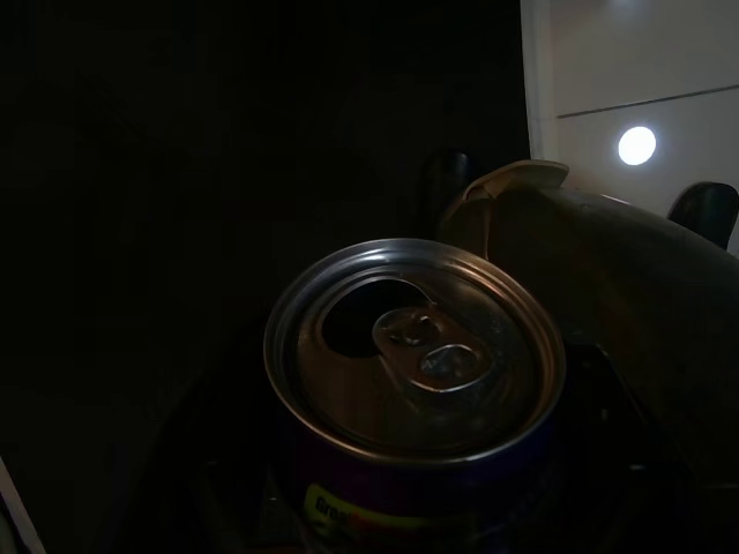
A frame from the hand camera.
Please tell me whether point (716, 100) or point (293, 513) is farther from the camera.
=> Point (716, 100)
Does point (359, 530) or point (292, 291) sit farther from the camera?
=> Point (292, 291)
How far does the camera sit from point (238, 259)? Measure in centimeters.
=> 56.2 centimetres
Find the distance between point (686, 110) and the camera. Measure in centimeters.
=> 51.6 centimetres
